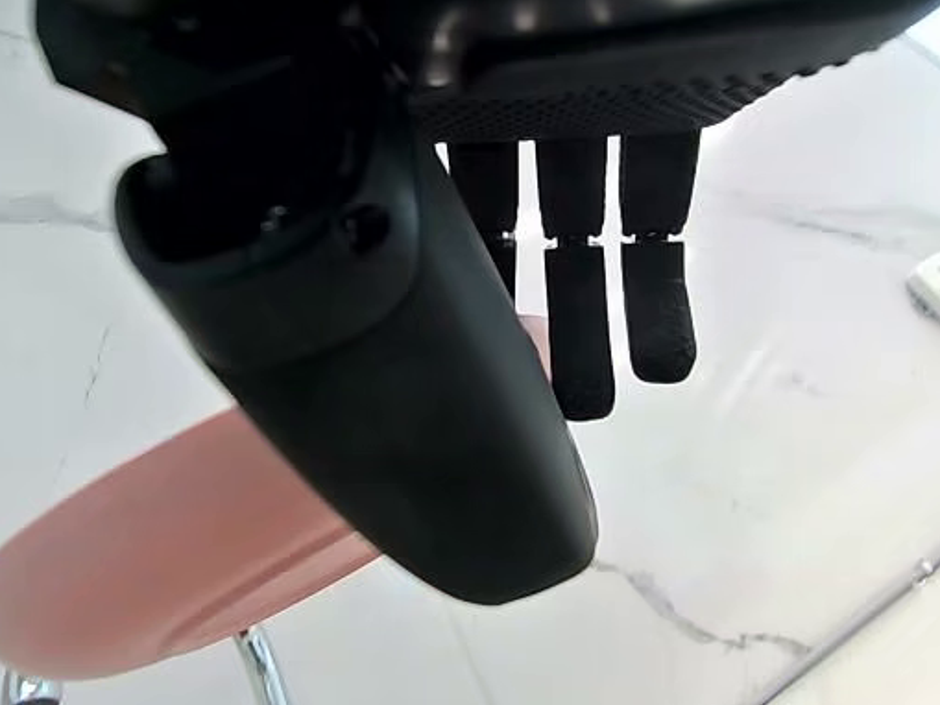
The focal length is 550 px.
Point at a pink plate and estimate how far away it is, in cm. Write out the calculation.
Location: (159, 560)
Edges: (105, 473), (200, 646)
Apparent span = sqrt((200 - 105)^2 + (646 - 473)^2) = 197 px
Real span: about 5.4 cm
Depth = focal length * real span / apparent span = 550 * 5.4 / 197 = 15.1 cm
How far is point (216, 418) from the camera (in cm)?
14.1
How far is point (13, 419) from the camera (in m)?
0.56
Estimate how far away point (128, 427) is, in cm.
55.3
